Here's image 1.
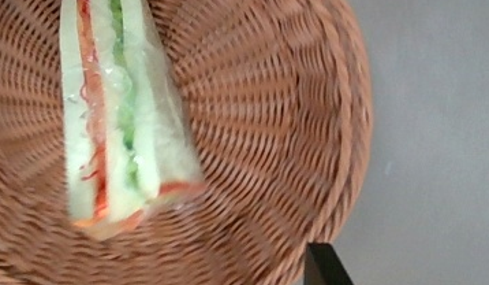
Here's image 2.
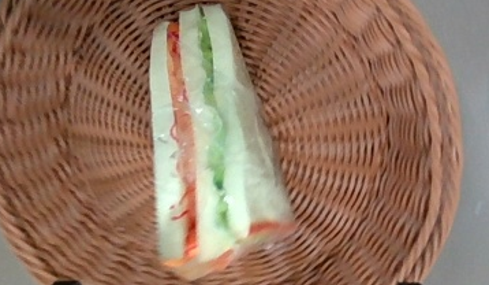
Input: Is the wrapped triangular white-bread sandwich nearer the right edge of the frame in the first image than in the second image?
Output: No
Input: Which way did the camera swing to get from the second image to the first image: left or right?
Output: Right
